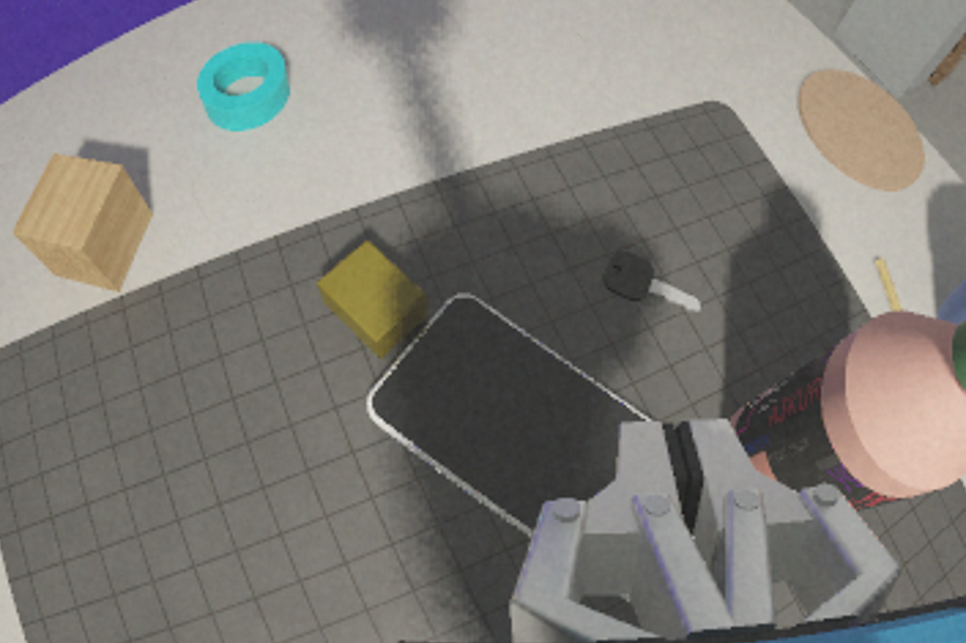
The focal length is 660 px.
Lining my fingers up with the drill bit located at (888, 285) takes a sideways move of 17.2cm to the right.
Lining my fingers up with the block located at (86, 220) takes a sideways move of 23.0cm to the left.
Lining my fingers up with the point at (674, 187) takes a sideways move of 4.6cm to the right.
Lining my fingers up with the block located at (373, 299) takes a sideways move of 9.8cm to the left.
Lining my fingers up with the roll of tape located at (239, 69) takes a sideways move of 20.1cm to the left.
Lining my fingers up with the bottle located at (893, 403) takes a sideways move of 8.1cm to the right.
